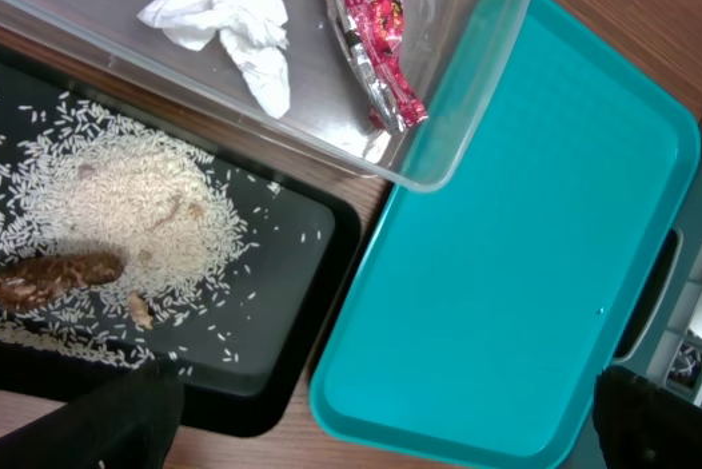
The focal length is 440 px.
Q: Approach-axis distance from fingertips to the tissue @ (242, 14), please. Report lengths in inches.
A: 8.4
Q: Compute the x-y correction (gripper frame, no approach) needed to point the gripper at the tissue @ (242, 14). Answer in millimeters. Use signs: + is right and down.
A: [-88, -75]
